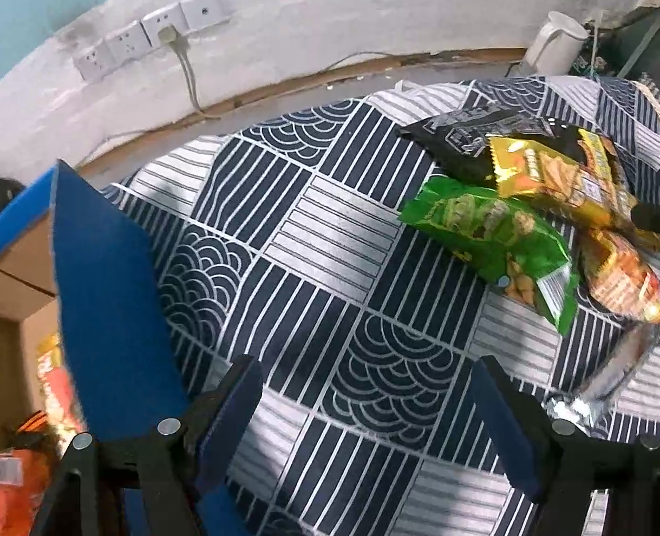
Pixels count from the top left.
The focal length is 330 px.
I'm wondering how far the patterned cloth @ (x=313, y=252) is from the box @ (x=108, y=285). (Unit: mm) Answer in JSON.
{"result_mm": 131}
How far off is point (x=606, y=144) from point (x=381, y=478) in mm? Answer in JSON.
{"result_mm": 351}
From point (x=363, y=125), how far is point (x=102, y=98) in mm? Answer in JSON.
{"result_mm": 705}
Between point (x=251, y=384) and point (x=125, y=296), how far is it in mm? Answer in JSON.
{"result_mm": 119}
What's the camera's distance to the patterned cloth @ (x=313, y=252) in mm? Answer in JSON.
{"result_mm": 218}
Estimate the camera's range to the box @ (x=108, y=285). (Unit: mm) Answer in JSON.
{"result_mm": 155}
